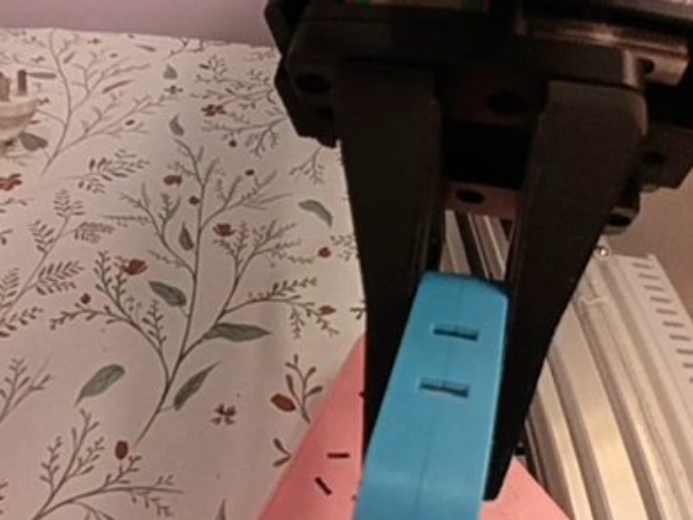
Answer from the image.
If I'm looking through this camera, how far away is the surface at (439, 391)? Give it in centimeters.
8.6
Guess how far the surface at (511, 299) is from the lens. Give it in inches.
4.1
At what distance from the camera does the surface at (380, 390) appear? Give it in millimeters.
109
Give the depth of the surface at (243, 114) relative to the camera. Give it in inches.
17.1
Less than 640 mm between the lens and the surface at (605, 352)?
Yep.
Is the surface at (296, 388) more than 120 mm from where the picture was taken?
Yep.
